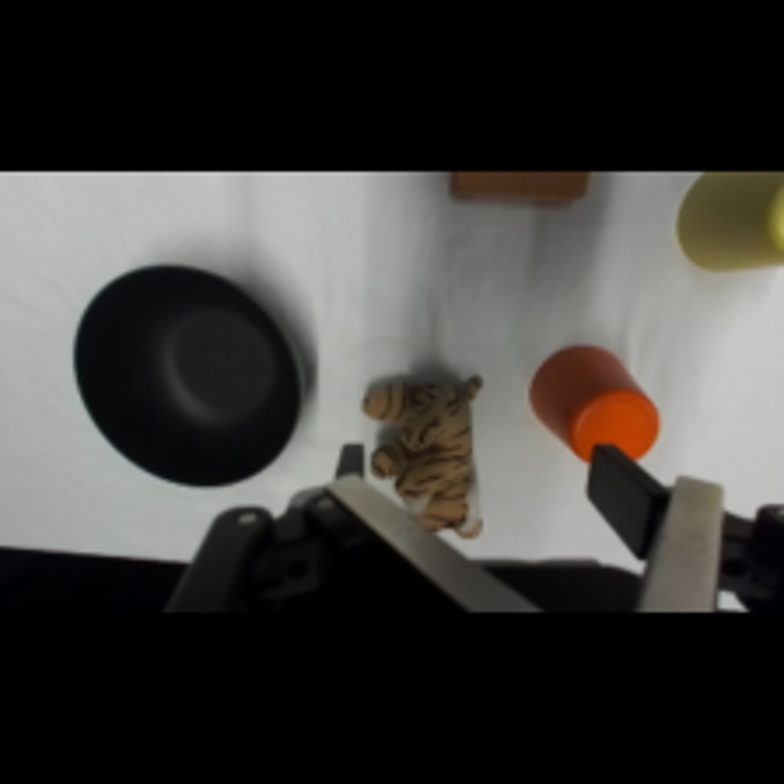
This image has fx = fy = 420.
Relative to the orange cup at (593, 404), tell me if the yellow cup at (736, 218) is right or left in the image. right
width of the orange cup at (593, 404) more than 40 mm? yes
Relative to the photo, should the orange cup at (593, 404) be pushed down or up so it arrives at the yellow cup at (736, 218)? up
